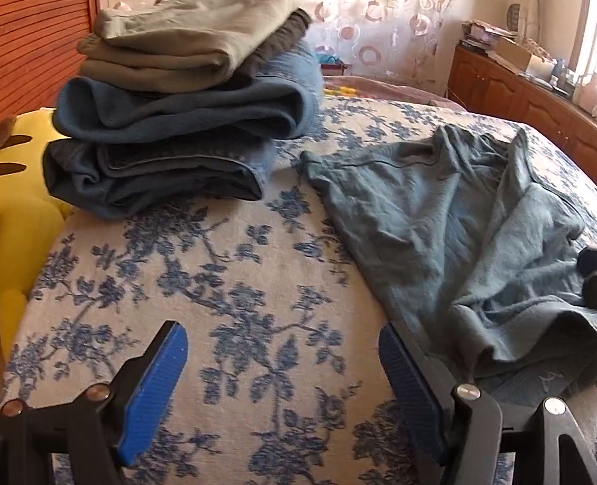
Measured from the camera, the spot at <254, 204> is 23 centimeters away.
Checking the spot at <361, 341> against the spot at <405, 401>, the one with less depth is the spot at <405, 401>.
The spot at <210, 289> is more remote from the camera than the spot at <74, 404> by 12 centimeters.
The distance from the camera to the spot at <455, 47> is 179 centimeters.
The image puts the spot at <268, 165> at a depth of 22 centimeters.
